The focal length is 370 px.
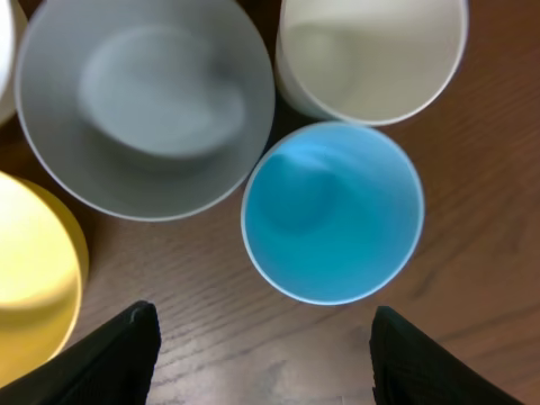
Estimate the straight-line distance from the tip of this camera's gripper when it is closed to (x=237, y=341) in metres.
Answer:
0.156

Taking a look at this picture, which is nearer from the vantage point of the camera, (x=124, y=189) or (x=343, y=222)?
(x=124, y=189)

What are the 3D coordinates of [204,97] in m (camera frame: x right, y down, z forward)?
(-0.039, -0.063, 0.216)

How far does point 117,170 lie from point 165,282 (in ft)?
0.246

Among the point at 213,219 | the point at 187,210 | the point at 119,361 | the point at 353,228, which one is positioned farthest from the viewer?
the point at 213,219

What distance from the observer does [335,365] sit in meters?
0.251

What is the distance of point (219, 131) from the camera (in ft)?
0.719

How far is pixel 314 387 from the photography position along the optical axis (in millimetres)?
251

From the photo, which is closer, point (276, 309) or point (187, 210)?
point (187, 210)

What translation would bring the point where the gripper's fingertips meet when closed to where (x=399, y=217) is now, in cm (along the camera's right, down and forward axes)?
(6.1, -2.8, 7.1)

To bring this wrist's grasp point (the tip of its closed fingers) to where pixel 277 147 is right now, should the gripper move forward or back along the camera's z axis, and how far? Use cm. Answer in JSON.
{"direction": "forward", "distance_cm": 5.0}

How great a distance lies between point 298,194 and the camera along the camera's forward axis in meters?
0.231

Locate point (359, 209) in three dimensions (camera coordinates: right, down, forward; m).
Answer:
(0.050, 0.004, 0.205)

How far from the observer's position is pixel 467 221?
251 mm

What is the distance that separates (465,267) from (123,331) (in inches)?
9.67

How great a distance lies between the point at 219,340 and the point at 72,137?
0.151 metres

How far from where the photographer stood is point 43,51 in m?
0.168

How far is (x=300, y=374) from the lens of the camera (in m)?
0.248

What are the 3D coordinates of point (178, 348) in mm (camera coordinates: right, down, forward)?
(-59, 94, 234)

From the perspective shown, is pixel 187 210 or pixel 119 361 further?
pixel 187 210

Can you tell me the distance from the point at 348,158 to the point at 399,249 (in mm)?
57

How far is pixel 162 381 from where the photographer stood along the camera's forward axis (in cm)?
23.5

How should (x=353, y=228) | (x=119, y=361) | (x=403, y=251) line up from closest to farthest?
(x=119, y=361), (x=403, y=251), (x=353, y=228)

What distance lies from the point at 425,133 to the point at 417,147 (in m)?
0.011

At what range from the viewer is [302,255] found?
202 millimetres

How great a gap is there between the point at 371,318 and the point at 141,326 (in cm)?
20.1

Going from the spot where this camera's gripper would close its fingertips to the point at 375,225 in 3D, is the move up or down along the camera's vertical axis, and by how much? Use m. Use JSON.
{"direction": "up", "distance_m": 0.023}
